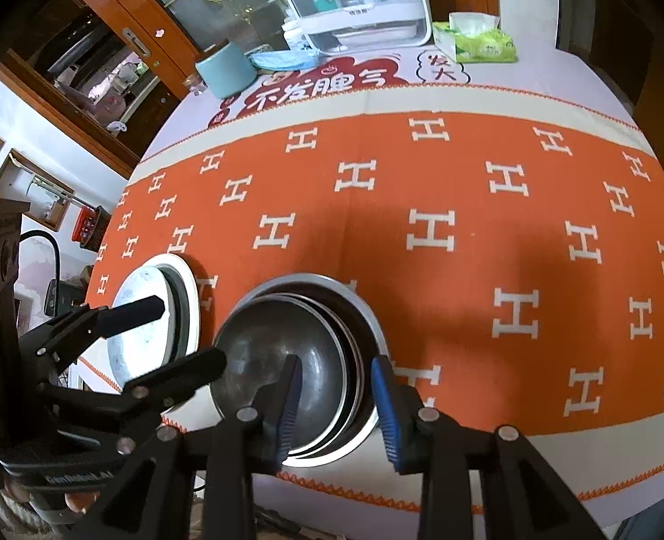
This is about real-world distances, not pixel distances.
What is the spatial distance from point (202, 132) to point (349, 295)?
518 millimetres

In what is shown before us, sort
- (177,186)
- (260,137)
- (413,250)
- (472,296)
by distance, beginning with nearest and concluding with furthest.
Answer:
(472,296) → (413,250) → (260,137) → (177,186)

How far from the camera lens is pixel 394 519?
160mm

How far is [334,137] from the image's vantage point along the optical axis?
1.114 feet

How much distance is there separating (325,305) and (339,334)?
33mm

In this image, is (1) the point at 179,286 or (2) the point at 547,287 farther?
(1) the point at 179,286

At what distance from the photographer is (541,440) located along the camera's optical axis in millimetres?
147

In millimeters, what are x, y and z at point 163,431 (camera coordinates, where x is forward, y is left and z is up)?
(62, 53, -49)

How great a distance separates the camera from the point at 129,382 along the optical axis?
86mm

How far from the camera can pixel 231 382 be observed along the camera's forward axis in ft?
0.561

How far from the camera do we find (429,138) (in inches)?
11.50

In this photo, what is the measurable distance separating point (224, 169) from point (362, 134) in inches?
8.77

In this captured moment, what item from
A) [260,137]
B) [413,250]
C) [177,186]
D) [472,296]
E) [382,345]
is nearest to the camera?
[382,345]

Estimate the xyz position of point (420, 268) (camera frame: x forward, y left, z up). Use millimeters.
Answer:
(240, -81, 2)

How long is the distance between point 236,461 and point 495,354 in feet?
0.705

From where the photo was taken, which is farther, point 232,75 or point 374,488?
point 232,75

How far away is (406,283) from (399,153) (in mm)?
162

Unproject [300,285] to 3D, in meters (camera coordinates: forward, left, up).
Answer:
(0.213, 0.025, -0.012)

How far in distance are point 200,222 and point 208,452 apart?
1.194 ft

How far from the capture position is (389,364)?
0.362 ft

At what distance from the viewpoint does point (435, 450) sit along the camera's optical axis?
0.058m

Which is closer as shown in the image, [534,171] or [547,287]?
[547,287]

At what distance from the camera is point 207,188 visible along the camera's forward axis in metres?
0.389
